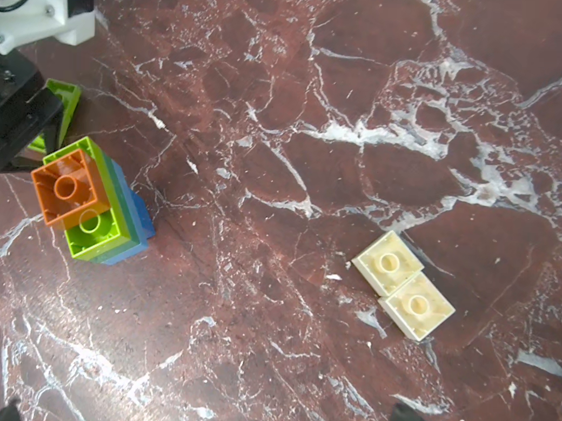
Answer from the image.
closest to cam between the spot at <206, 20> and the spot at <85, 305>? the spot at <85, 305>
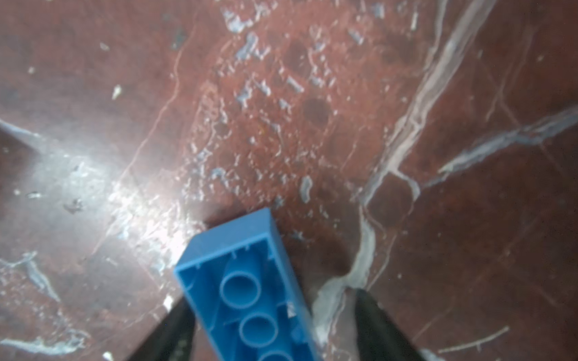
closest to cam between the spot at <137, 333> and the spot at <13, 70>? the spot at <13, 70>
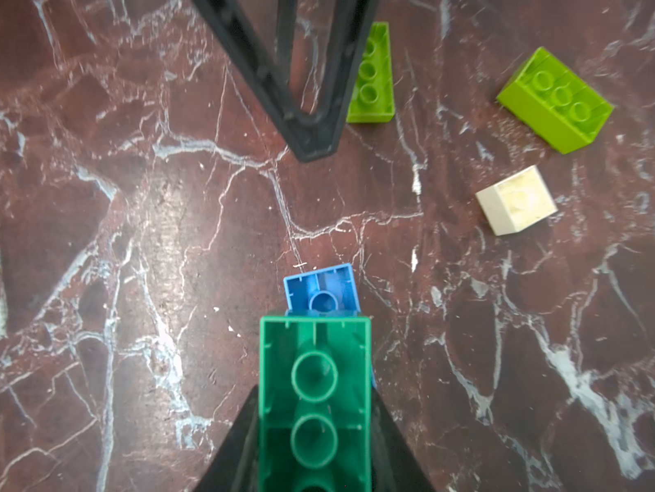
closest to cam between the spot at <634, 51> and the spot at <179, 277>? the spot at <179, 277>
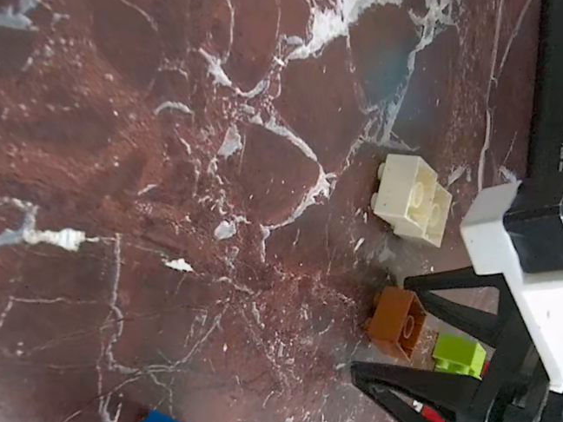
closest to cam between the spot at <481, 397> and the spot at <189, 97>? the spot at <189, 97>
